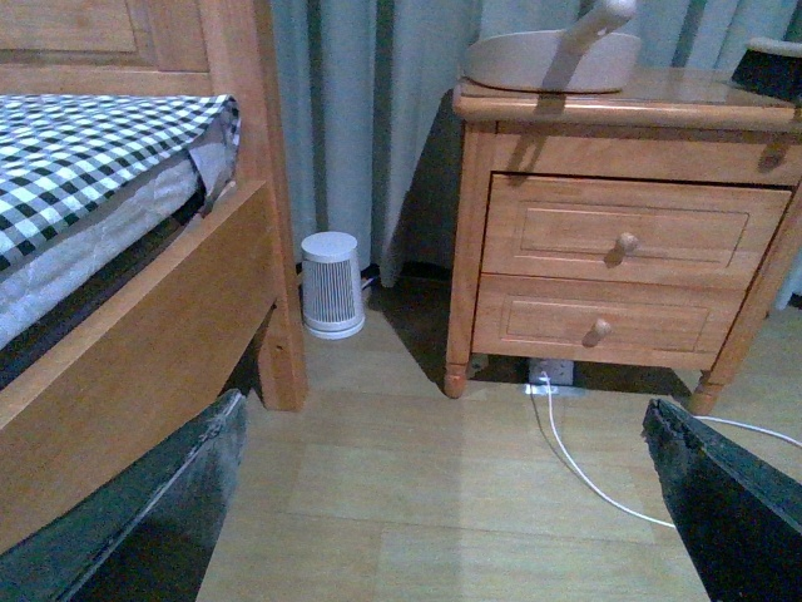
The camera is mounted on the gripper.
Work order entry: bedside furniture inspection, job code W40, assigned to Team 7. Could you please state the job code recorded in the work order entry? Job code W40
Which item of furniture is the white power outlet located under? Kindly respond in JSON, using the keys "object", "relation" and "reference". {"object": "white power outlet", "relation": "under", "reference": "wooden cabinet with drawers"}
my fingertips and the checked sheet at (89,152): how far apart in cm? 36.8 centimeters
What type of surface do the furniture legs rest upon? They rest upon a light, wood-look floor.
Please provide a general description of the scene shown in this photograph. The photograph shows part of a room with a wooden bed on the left and a wooden cabinet with drawers on the right, in front of blue-grey curtains. A white cylindrical device with vertical slats stands on the floor between them, and a white cable runs from a power outlet beneath the cabinet. Two dark gripper fingers are visible at the lower corners of the view.
